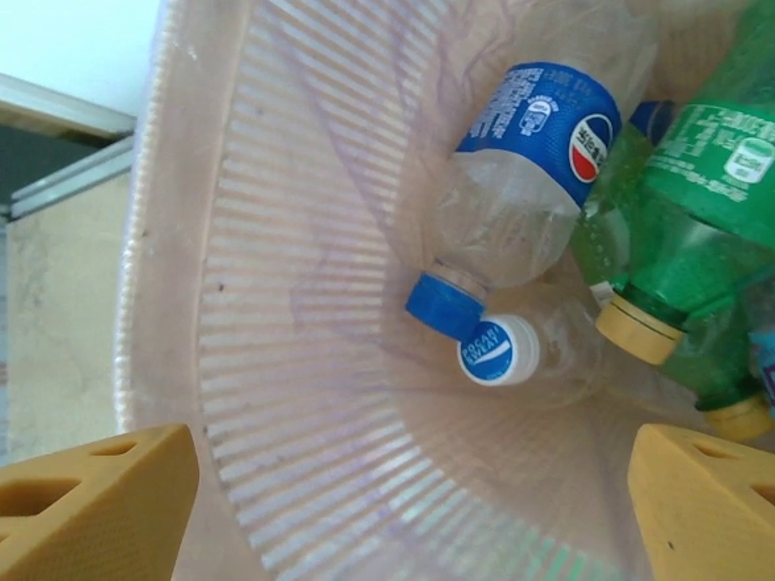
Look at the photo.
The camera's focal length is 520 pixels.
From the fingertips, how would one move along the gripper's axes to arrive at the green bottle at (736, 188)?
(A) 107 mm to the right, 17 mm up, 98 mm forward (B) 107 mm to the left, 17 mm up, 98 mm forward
(A) 107 mm to the right, 17 mm up, 98 mm forward

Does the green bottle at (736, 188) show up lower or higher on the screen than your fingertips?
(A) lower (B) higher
(B) higher

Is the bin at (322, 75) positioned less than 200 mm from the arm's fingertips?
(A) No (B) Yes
(B) Yes

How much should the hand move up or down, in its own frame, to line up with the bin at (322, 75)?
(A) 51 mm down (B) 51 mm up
(B) 51 mm up

